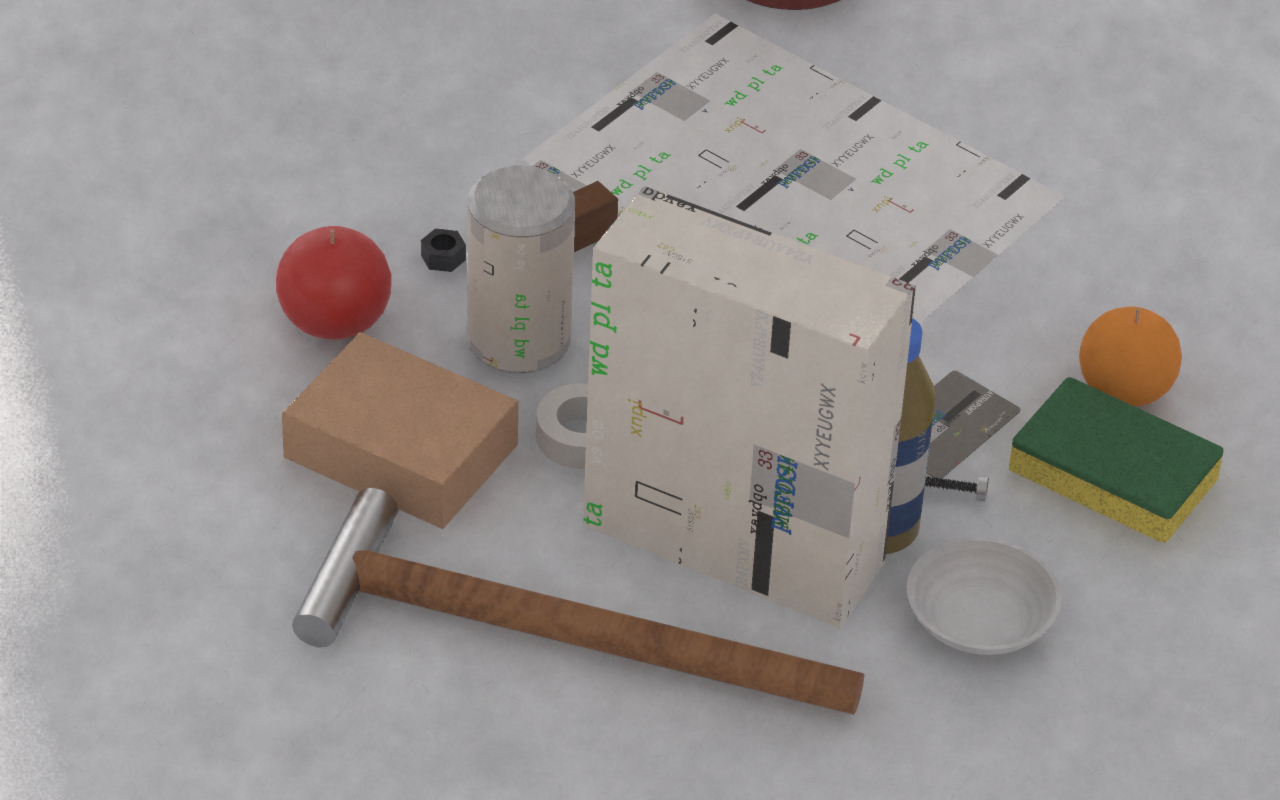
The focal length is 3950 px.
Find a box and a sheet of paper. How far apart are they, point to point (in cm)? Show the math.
Box: at (744, 403), depth: about 225.3 cm
Sheet of paper: at (800, 161), depth: about 264.3 cm
Difference across the image: about 16.9 cm
Depth difference = 264.3 - 225.3 = 39.0 cm
Straight-line distance = sqrt(difference across the image^2 + depth difference^2) = sqrt(16.9^2 + 39.0^2) = 42.5 cm
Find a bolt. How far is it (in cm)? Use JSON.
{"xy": [960, 485], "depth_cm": 241.1}
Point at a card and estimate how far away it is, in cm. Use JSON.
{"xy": [963, 421], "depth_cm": 246.5}
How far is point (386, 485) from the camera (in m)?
2.384
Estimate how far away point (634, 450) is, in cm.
232.3
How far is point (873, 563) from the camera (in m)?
2.351
